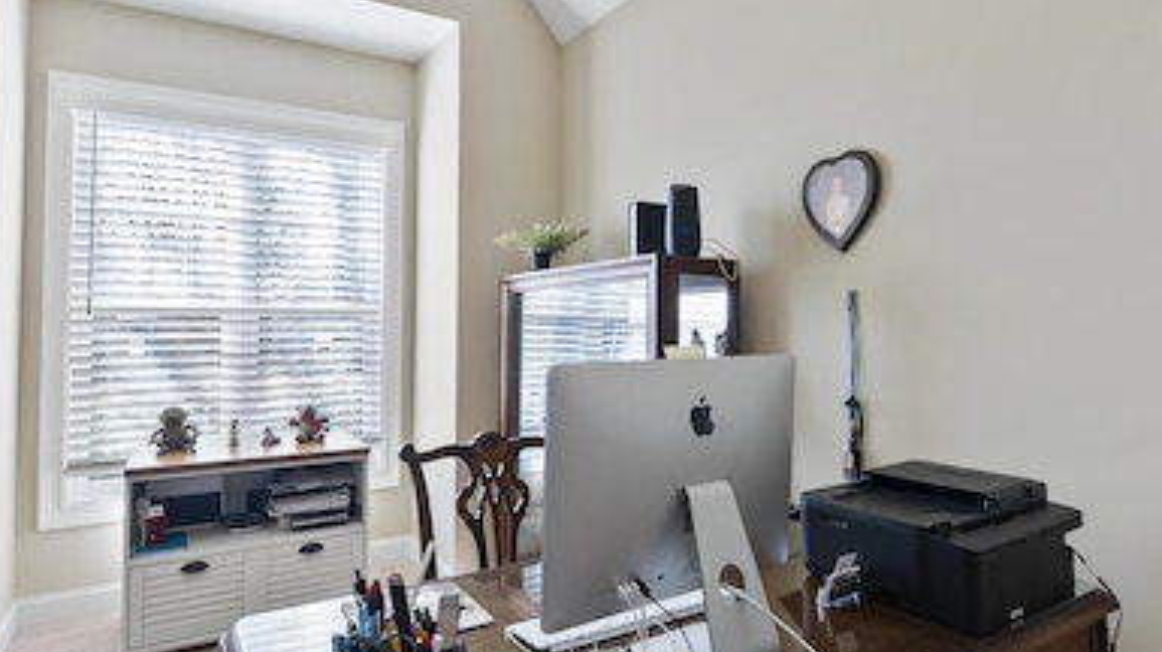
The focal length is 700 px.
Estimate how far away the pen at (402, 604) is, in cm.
82.6
